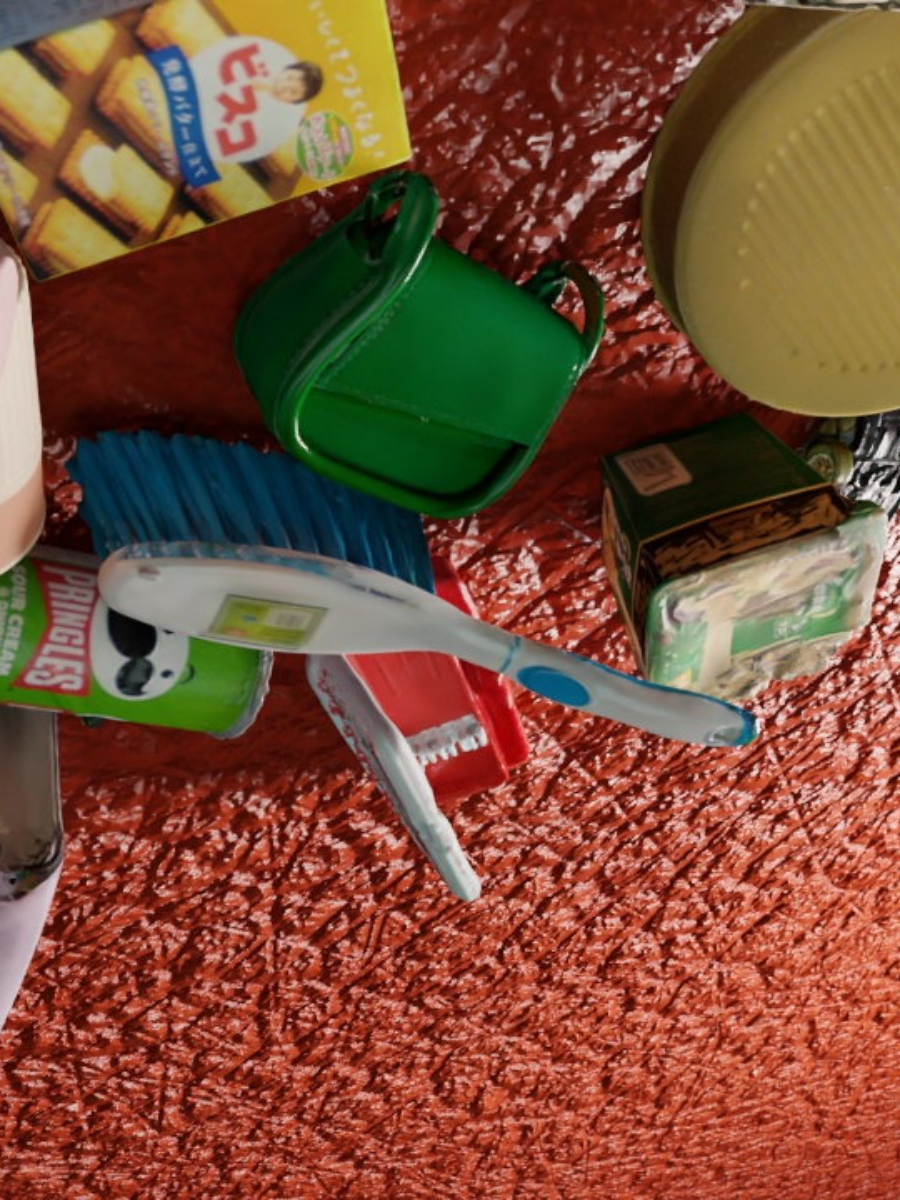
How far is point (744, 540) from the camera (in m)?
0.688
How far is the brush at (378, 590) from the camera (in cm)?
65.2
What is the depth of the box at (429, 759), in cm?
79.9
